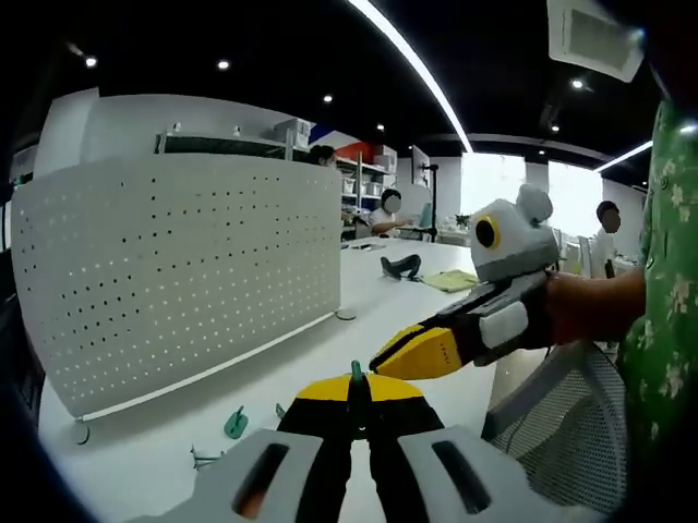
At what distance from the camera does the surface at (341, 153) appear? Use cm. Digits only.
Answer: 402.4
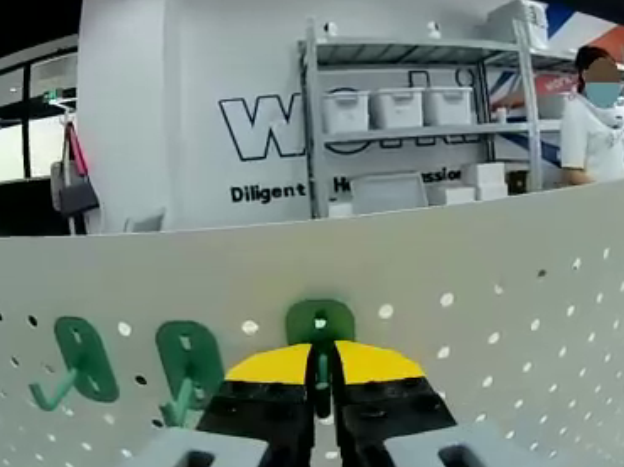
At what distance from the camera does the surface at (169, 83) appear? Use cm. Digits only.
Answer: 215.2
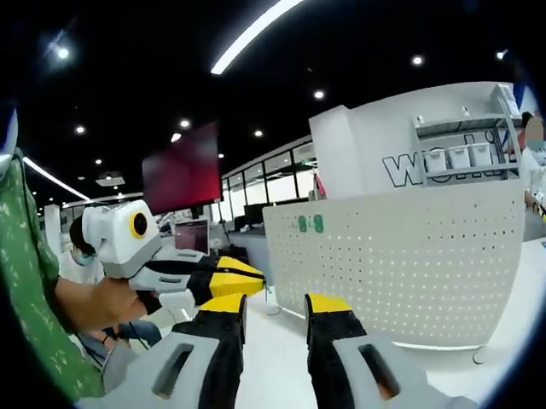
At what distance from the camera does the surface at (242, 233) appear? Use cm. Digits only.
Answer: 278.8
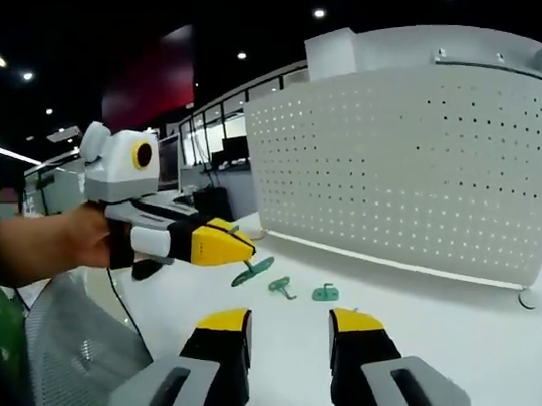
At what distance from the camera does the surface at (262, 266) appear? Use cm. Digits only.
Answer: 16.9
